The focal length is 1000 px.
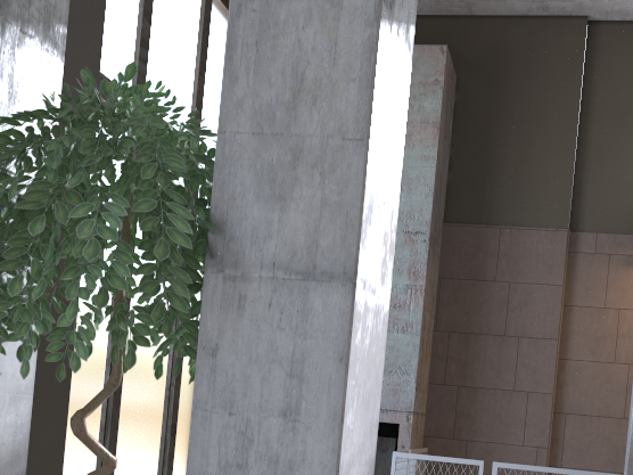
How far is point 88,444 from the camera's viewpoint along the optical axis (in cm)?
281

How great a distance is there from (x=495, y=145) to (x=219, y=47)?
3052mm

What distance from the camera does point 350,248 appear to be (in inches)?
100

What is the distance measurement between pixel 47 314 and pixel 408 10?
52.7 inches

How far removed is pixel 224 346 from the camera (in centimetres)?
258

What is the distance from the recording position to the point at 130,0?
250 inches

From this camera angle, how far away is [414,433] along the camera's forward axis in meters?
8.70

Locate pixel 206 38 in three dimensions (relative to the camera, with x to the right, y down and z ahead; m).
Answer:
(-0.78, -1.39, 7.50)

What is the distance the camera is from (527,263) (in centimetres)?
933

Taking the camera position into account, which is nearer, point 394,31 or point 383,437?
point 394,31

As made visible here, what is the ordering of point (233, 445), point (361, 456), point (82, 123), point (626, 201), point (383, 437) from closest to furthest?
point (233, 445)
point (361, 456)
point (82, 123)
point (383, 437)
point (626, 201)

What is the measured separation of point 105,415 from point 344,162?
3.90 metres

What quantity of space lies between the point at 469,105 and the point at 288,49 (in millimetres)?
7278

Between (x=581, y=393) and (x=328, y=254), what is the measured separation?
7120 millimetres

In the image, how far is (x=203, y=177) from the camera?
9.42 feet

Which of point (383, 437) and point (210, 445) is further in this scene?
point (383, 437)

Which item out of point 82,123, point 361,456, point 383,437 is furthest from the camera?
point 383,437

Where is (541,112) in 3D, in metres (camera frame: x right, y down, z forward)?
(2.09, -1.14, 9.59)

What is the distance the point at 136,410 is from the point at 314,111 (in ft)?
14.2

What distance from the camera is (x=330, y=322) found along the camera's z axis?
2.52m

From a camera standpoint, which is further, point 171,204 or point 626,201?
point 626,201

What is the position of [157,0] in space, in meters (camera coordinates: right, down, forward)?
(-1.01, -1.48, 6.73)

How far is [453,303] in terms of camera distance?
30.9 feet
